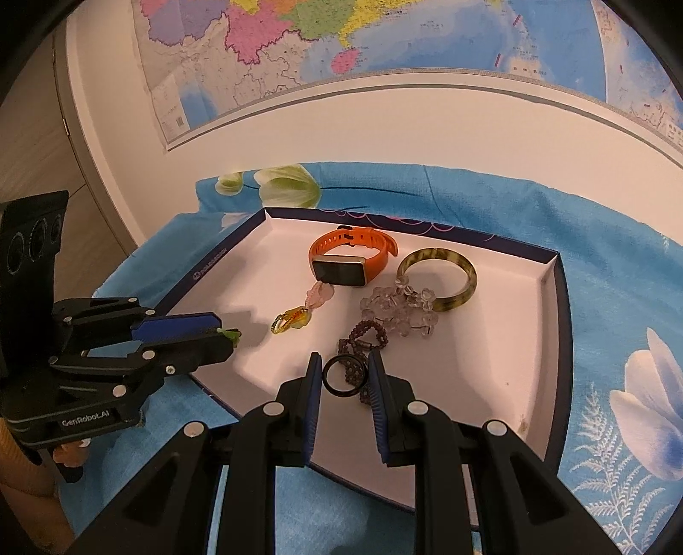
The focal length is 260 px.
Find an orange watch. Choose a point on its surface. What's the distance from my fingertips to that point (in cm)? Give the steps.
Where the fingertips would meet: at (345, 367), depth ≈ 12.9 cm
Orange watch: at (337, 270), depth ≈ 19.5 cm
Ahead = object depth - fingertip depth = 19.5 - 12.9 = 6.6 cm
Right of the fingertips ≈ -0.5 cm
Down from the fingertips ≈ -5.5 cm
Total distance = √(ahead² + right² + down²) = √(6.6² + (-0.5)² + (-5.5)²) = 8.6 cm
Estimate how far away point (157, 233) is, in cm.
40.8
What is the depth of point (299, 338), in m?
0.179
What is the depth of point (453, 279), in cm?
18.7
